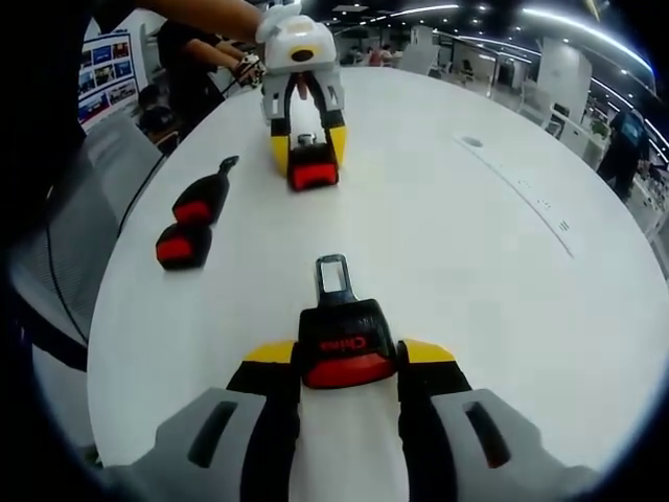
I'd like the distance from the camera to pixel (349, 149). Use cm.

Approx. 28.7 cm

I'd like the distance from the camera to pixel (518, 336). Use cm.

Approx. 11.2 cm

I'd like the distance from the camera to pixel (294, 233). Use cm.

Approx. 18.8 cm

